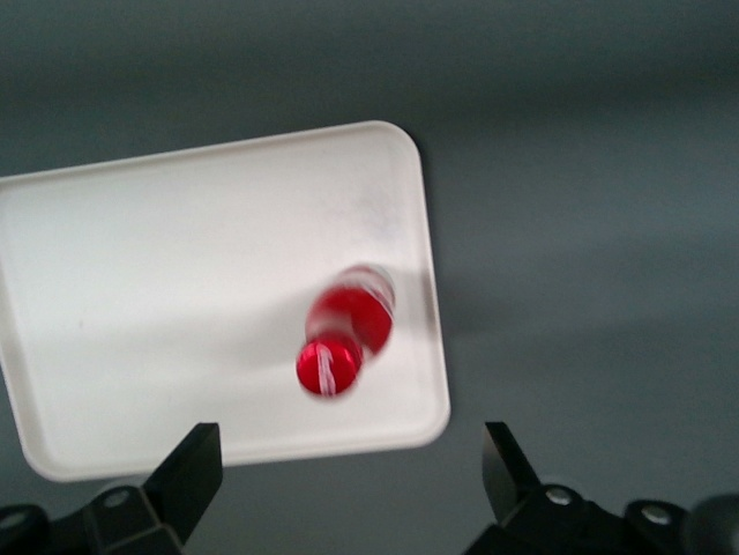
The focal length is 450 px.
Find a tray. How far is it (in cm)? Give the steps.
Location: (172, 266)
Endpoints: (197, 149), (235, 464)
Apparent size = √((235 - 197)² + (464 - 149)²) = 317 px
Actual size ≈ 27.0 cm
Depth = focal length · actual size / apparent size = 450 · 27.0 / 317 = 38.3 cm
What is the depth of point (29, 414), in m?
0.39
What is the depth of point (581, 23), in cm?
33.3
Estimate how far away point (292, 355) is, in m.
0.38
